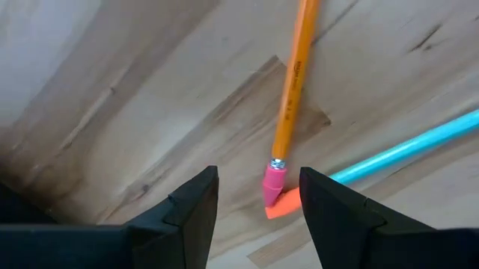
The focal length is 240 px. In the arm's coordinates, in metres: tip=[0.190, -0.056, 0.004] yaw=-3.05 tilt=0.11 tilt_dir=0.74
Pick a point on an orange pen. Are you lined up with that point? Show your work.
Orange pen: pixel (273, 181)
Where the gripper would land: (263, 149)
Offset right in the picture ≈ 0.007 m
Offset up in the picture ≈ -0.016 m
Picture right, in the arm's axes = (cos(yaw), sin(yaw)) = (cos(-3.05), sin(-3.05)) = (-0.996, -0.091)
Picture up, in the arm's axes = (-sin(yaw), cos(yaw)) = (0.091, -0.996)
Move = offset right * picture right + offset up * picture up = 0.007 * (-0.996, -0.091) + (-0.016) * (0.091, -0.996) = (-0.008, 0.015) m
New position = tip + move = (0.190, -0.056) + (-0.008, 0.015) = (0.182, -0.041) m
Distance to move = sqrt((-0.008)^2 + 0.015^2) = 0.017 m
Lined up (within 0.02 m)? 0.017 < 0.02, so yes
